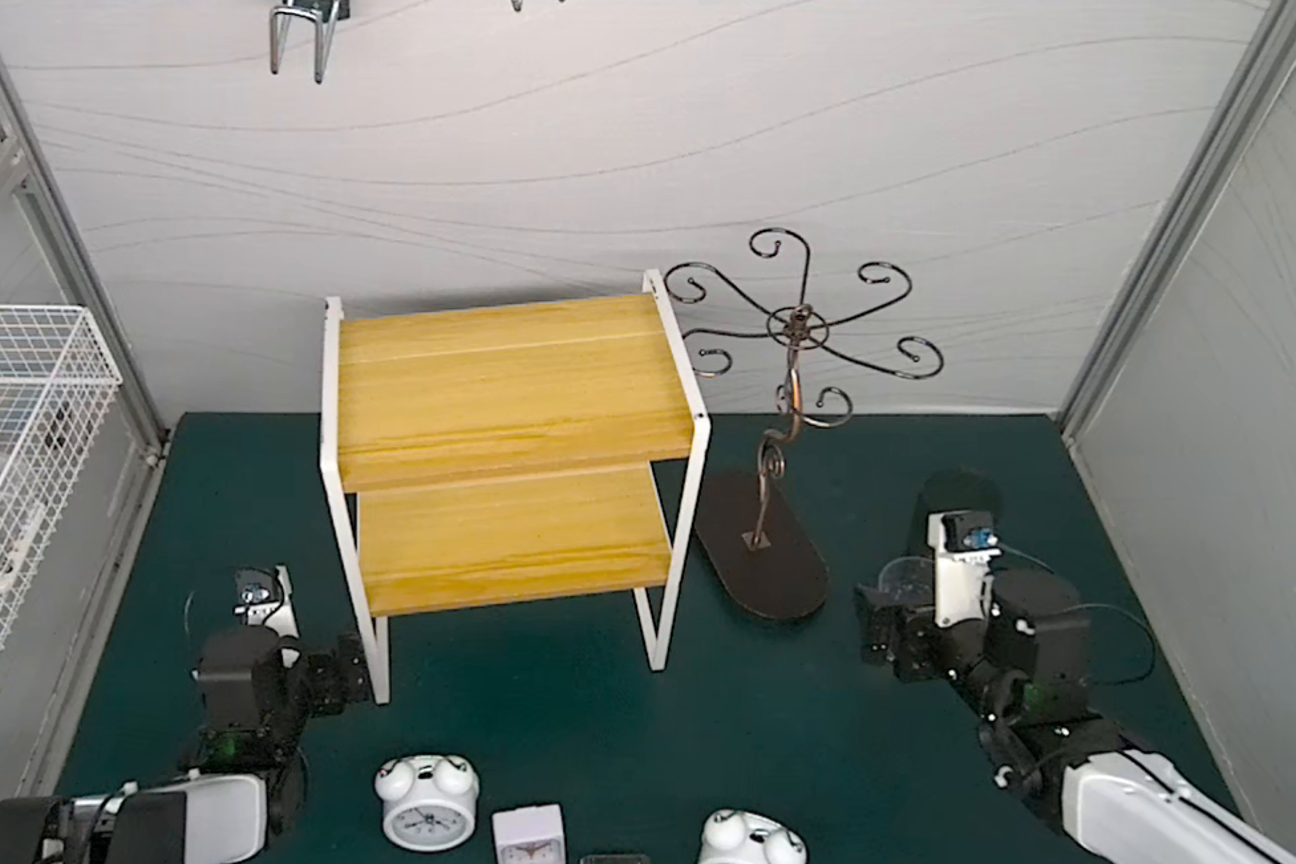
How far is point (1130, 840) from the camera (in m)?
0.571
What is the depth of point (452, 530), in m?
0.923
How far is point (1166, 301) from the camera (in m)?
1.099
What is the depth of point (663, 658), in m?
0.990
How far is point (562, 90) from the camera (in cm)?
93.9
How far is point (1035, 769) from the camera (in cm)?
64.4
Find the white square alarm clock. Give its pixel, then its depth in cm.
(531, 839), 84.2 cm
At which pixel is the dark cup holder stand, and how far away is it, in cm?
(772, 546), 109.6 cm
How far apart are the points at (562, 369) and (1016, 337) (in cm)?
66.3
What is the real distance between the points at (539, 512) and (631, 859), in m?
0.325
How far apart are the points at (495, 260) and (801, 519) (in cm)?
45.8
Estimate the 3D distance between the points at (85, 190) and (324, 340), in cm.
40.8
